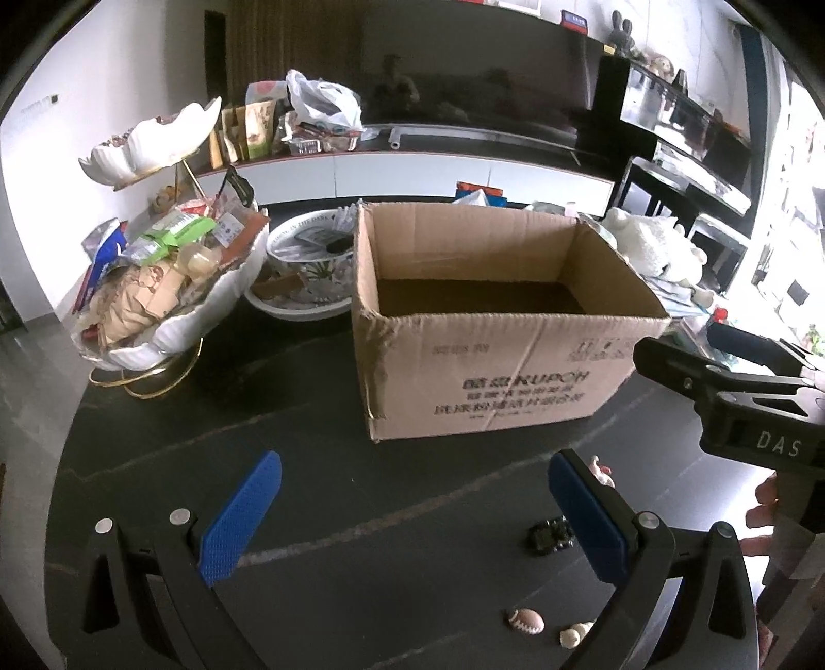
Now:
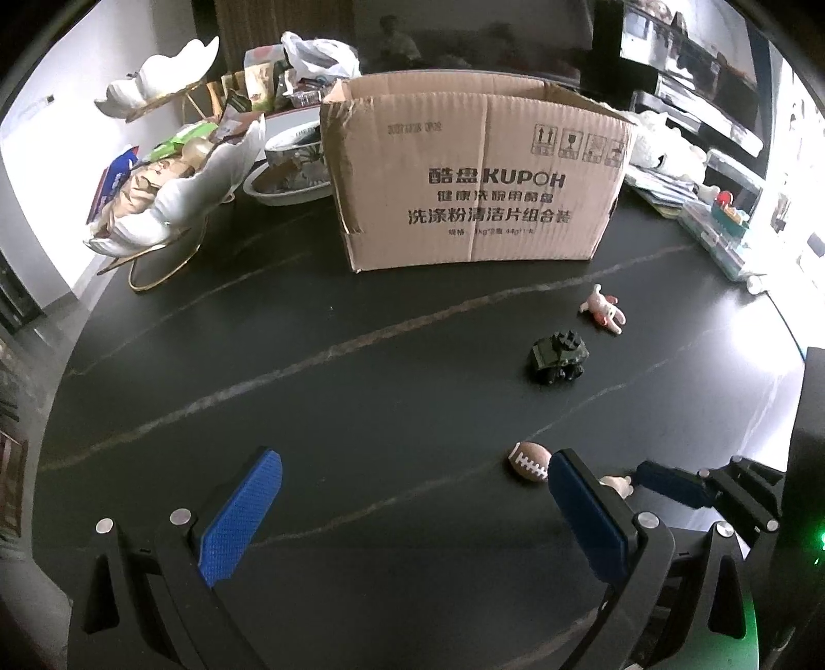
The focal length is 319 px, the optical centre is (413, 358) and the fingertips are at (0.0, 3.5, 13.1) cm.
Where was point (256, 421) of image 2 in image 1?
[293, 587]
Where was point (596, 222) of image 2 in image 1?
[606, 394]
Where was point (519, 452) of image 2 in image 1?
[517, 619]
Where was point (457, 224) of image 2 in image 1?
[478, 412]
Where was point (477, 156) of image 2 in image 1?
[515, 367]
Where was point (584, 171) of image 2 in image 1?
[609, 366]
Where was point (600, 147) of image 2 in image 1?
[630, 346]
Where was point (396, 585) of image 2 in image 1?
out of view
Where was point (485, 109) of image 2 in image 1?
[537, 330]
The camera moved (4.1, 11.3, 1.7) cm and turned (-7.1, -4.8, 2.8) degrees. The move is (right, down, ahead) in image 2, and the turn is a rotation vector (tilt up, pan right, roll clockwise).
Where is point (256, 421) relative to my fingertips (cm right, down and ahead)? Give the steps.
Same point in image 1: (293, 587)
Lens distortion: too large to triangulate
Depth ≈ 19.7 cm
Right of the camera ≈ -10.8 cm
Down from the camera ≈ 4.3 cm
From the fingertips = (right, down, depth) - fingertips = (-10.8, 4.3, 19.7) - (0.0, 3.5, 13.1) = (-10.8, 0.8, 6.6) cm
Between the fingers? no
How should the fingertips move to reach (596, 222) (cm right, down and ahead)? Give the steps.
Same point in image 1: (606, 394)
Lens distortion: too large to triangulate
Depth ≈ 22.8 cm
Right of the camera ≈ 16.2 cm
Down from the camera ≈ -12.0 cm
From the fingertips = (right, down, depth) - fingertips = (16.2, -12.0, 22.8) - (0.0, 3.5, 13.1) = (16.2, -15.5, 9.7) cm
Between the fingers? no
